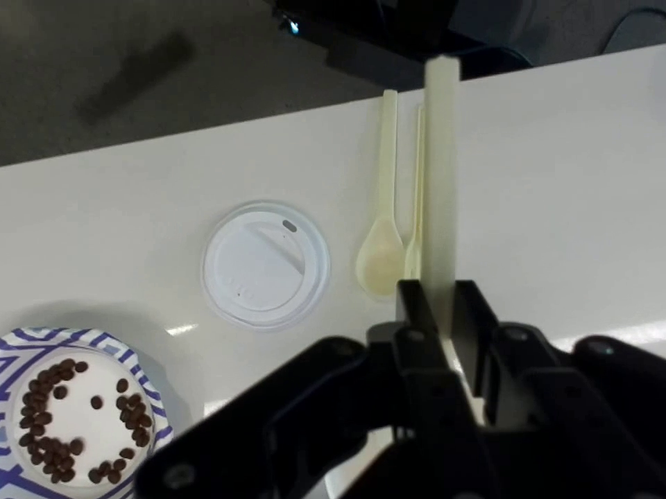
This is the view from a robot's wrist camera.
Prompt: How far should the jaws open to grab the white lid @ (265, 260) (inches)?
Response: 3.4 inches

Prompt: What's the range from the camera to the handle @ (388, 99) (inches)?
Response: 14.2 inches

